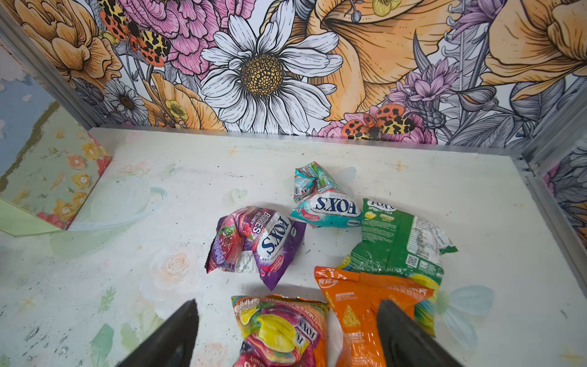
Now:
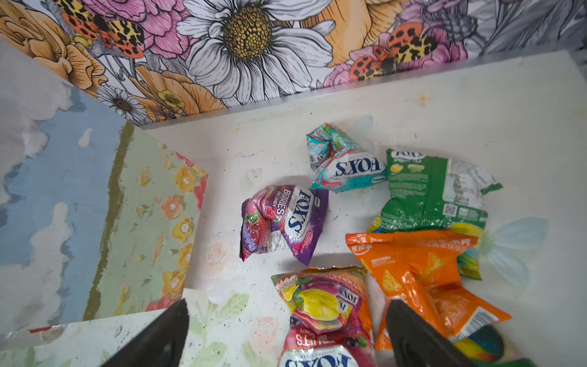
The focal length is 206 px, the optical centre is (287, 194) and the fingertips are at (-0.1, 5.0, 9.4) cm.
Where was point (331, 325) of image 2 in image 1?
[284, 358]
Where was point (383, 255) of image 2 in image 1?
[347, 291]
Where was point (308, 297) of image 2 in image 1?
[266, 322]
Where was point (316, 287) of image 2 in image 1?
[276, 313]
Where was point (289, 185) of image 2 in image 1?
[271, 209]
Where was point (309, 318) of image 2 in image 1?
[262, 345]
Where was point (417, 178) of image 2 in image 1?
[386, 226]
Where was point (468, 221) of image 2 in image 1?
[426, 274]
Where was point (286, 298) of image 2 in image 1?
[242, 321]
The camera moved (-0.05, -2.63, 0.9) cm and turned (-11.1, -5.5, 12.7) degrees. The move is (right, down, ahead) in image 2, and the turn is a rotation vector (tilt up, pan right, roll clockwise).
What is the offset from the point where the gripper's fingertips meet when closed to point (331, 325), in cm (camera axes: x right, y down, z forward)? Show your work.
In image 1: (284, 358)
Lens distortion: small
Without the rotation = (284, 358) rotated by (11.1, 5.5, -12.7) degrees = (331, 298)
Parallax in y = 298 − 325 = -27 px
Pixels from centre = 298 − 194 = 104 px
Depth = (focal length × move down − pixels from centre × move ahead) / parallax = (206 × (-2.63) − 104 × 0.9) / (-27) = (-541.78 − 93.6) / (-27) = -635.38 / (-27) = 23.5 cm
Right of the camera ≈ 5.0 cm
Down from the camera ≈ 14.0 cm
From the fingertips = (right, down, depth) − fingertips = (5.0, 14.0, 23.5) − (-0.1, 5.0, 9.4) = (5.1, 9.0, 14.1) cm
Is that point where the fingertips would close? no
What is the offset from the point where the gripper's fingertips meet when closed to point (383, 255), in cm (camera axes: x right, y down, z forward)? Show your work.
In image 1: (347, 291)
Lens distortion: small, but non-square pixels can throw off triangulation
Depth by eye ≈ 22.6 cm
Right of the camera ≈ 10.5 cm
Down from the camera ≈ 6.3 cm
From the fingertips = (right, down, depth) − fingertips = (10.5, 6.3, 22.6) − (-0.1, 5.0, 9.4) = (10.6, 1.3, 13.2) cm
Is that point where the fingertips would close? no
